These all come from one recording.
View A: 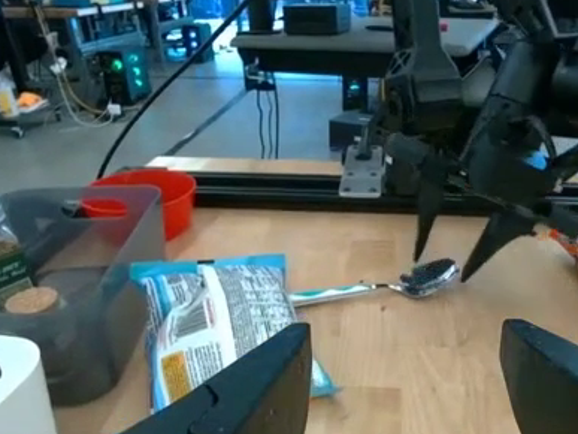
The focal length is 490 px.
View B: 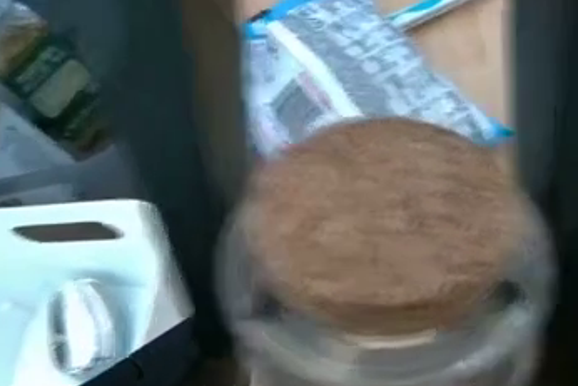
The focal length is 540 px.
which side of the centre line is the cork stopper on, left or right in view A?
Left.

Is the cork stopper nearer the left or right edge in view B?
Right.

